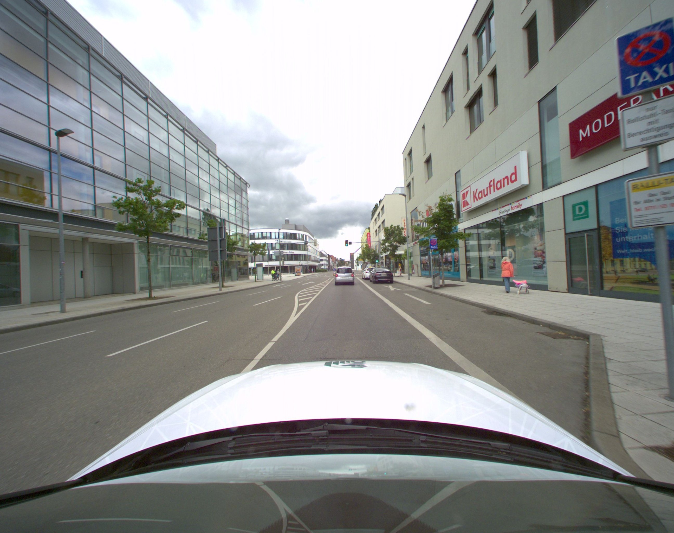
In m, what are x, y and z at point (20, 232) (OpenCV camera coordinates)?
(-16.33, -1.62, 12.81)

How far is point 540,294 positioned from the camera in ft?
31.9

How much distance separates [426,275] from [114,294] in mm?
26399

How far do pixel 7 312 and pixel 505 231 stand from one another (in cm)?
2441

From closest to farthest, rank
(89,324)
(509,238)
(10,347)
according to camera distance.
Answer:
(10,347) → (89,324) → (509,238)

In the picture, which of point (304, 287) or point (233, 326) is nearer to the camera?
point (233, 326)

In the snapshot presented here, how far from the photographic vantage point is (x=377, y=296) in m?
12.6

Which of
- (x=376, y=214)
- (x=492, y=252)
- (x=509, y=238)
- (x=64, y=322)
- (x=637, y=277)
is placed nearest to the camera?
(x=637, y=277)

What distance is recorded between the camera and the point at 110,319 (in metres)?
9.18

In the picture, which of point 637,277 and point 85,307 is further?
point 85,307

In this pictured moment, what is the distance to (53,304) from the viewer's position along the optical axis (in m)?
13.5

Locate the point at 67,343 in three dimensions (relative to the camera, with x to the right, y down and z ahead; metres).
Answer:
(-6.35, 1.80, 5.84)

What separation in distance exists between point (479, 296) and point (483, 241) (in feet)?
27.0

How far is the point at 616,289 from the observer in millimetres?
7869

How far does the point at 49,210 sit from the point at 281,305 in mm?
15235

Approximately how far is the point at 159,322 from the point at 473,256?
17.5 meters

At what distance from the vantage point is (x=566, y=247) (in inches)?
376

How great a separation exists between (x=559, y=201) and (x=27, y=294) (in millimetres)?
25059

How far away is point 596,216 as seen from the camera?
841 cm

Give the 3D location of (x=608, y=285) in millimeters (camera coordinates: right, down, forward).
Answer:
(8588, 661, 8111)

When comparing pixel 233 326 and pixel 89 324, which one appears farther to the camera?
pixel 89 324

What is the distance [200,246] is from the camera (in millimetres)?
26992

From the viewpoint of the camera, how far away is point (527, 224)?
1222cm
